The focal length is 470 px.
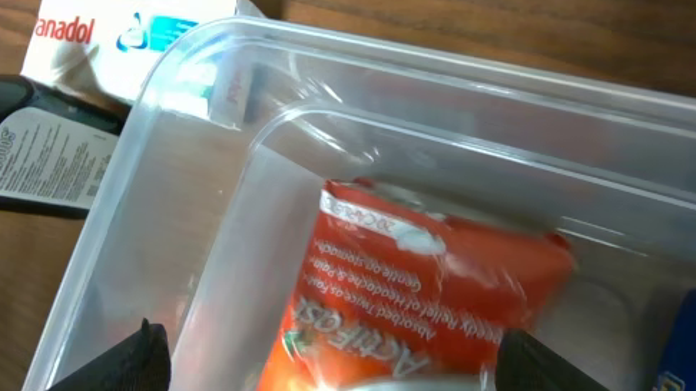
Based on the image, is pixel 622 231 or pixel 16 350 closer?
pixel 622 231

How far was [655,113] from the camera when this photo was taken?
62mm

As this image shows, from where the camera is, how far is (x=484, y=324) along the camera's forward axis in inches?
4.63

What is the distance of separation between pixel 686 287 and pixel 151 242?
148 mm

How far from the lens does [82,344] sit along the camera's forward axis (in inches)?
3.65

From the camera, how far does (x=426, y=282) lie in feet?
0.403

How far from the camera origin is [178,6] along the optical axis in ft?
0.581

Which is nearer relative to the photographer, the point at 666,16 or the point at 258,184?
the point at 258,184

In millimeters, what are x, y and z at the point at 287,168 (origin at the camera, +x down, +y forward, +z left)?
(-8, 129, 17)

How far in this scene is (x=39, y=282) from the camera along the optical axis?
222 mm

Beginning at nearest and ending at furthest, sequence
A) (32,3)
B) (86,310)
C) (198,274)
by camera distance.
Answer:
(86,310) < (198,274) < (32,3)

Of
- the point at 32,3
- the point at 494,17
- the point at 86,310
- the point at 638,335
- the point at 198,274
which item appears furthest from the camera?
the point at 32,3

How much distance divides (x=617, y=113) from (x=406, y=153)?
6.2cm

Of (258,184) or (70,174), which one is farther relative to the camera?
(70,174)

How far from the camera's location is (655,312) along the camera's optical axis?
5.50 inches

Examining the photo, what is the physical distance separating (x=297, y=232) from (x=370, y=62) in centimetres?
7.6

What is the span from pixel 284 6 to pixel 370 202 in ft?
0.381

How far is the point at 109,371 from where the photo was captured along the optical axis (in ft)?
0.255

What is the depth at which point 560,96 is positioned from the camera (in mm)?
67

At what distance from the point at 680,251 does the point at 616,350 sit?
0.035m

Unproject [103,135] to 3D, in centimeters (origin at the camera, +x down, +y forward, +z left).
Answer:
(-2.5, 19.0, 10.2)

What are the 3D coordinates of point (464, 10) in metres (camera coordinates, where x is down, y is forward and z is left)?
(-0.070, 0.177, -0.044)
